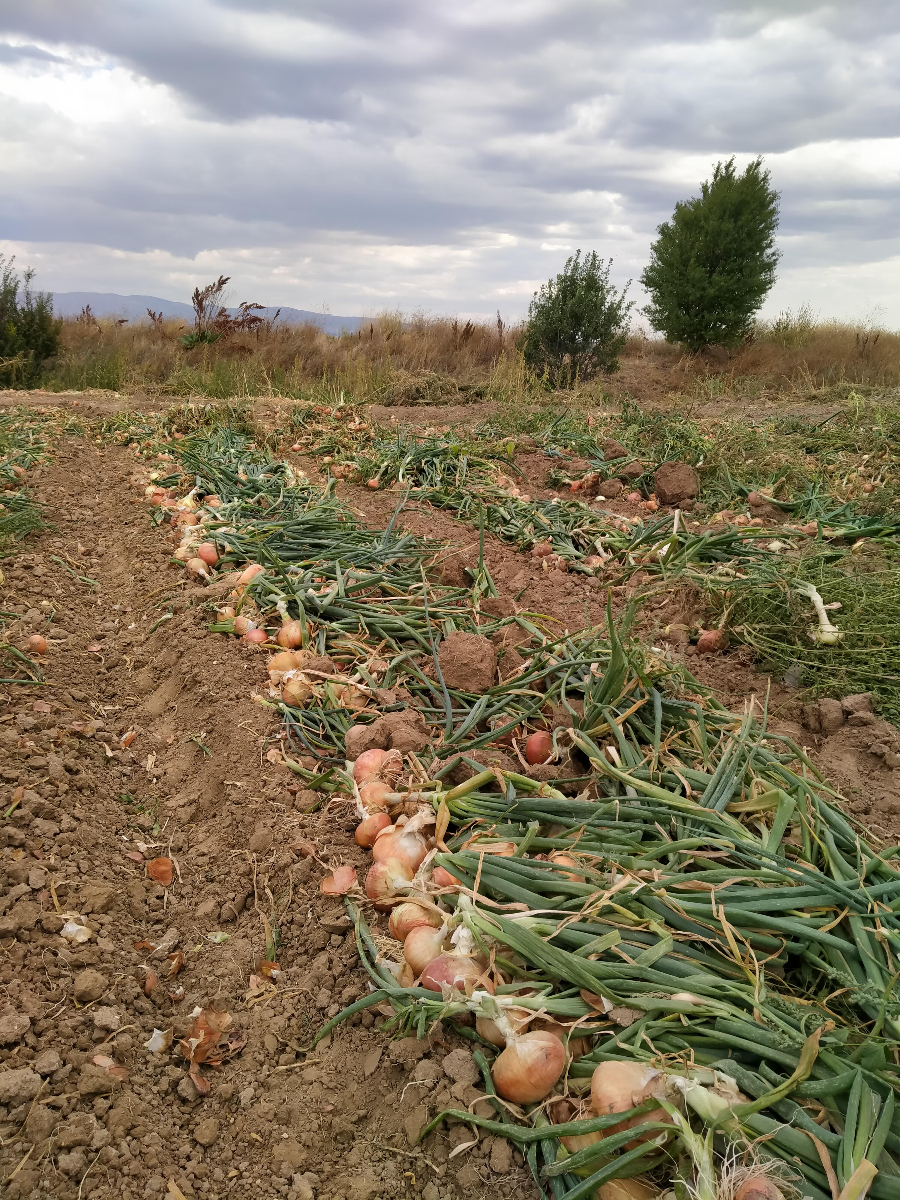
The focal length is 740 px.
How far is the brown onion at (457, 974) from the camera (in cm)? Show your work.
Endpoints: (422, 971), (484, 971)
True size ≈ 13.5 cm
Size in the image = 484 − 422 = 62 px
Depth = focal length × true size ÷ size in the image = 740 × 13.5 ÷ 62 = 161.1 cm
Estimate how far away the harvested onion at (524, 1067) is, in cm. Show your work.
Endpoints: (530, 1032), (529, 1103)
True size ≈ 13.5 cm
Size in the image = √((530 − 529)² + (1103 − 1032)²) = 71 px
Depth = focal length × true size ÷ size in the image = 740 × 13.5 ÷ 71 = 140.7 cm
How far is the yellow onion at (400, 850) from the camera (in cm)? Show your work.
Endpoints: (376, 839), (425, 856)
True size ≈ 14.0 cm
Size in the image = √((425 − 376)² + (856 − 839)²) = 52 px
Depth = focal length × true size ÷ size in the image = 740 × 14.0 ÷ 52 = 199.2 cm
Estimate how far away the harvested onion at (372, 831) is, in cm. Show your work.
Endpoints: (384, 813), (357, 844)
True size ≈ 12.1 cm
Size in the image = √((384 − 357)² + (844 − 813)²) = 41 px
Depth = focal length × true size ÷ size in the image = 740 × 12.1 ÷ 41 = 218.4 cm
